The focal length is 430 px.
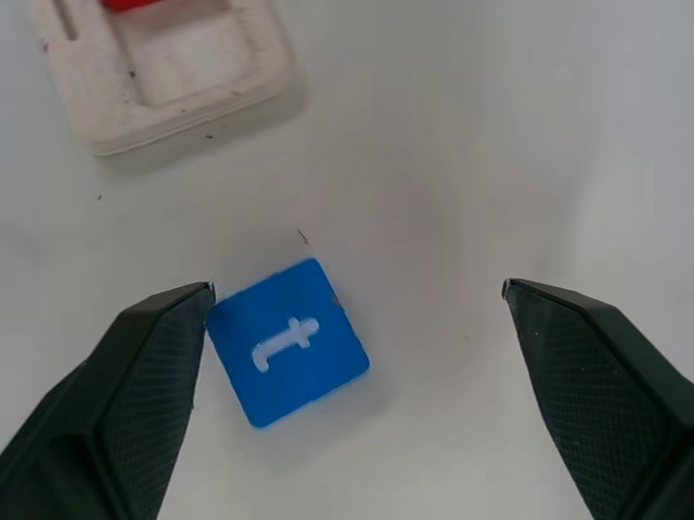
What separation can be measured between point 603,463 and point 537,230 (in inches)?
3.15

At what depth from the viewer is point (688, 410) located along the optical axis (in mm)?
57

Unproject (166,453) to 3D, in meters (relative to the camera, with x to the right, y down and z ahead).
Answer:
(-0.031, 0.034, 0.075)

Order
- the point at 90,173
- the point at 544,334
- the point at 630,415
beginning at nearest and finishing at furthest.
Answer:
1. the point at 630,415
2. the point at 544,334
3. the point at 90,173

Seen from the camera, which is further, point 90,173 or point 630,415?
point 90,173

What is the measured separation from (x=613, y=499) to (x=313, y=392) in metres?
0.061

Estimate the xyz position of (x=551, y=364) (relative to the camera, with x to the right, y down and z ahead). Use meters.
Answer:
(0.041, 0.020, 0.083)

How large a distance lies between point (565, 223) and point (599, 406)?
81mm

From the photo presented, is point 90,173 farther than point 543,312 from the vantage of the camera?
Yes

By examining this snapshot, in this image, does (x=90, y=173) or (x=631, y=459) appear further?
(x=90, y=173)

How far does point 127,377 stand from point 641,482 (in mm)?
75

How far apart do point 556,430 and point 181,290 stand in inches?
3.14

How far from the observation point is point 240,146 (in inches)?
4.97

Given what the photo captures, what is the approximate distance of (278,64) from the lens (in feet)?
0.394

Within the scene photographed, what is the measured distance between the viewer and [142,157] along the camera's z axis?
12.3cm

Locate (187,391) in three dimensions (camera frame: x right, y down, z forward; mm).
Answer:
(-30, 26, 85)

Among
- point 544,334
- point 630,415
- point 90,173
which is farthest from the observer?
point 90,173

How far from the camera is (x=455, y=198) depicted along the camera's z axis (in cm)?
13.2

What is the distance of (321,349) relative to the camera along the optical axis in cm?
10.4

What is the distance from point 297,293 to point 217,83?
64 millimetres

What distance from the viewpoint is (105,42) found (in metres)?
0.114

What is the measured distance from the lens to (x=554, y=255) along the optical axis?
0.132 m

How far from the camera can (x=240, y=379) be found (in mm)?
100
